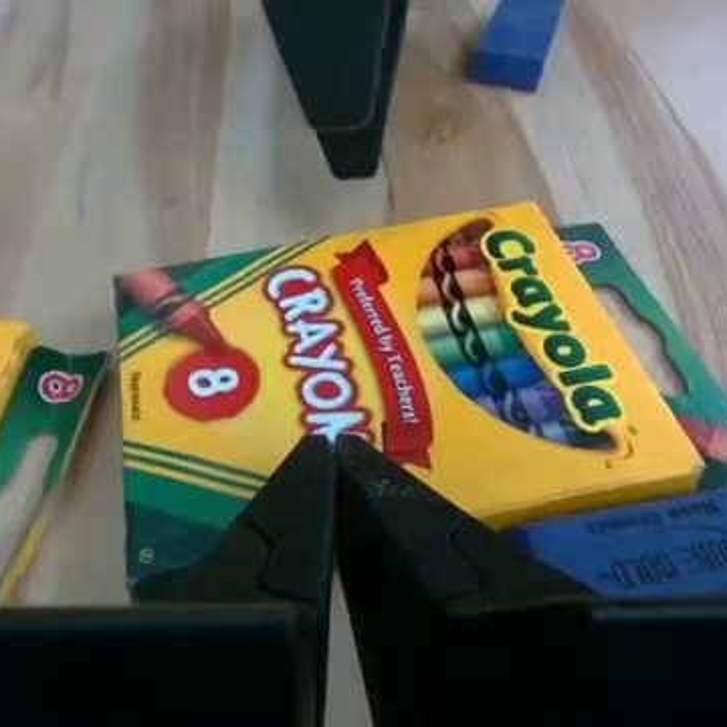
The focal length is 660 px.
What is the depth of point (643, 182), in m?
0.16
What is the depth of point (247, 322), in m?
0.13
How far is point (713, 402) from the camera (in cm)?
12.2
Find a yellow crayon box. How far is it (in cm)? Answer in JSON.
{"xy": [417, 336], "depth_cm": 12.6}
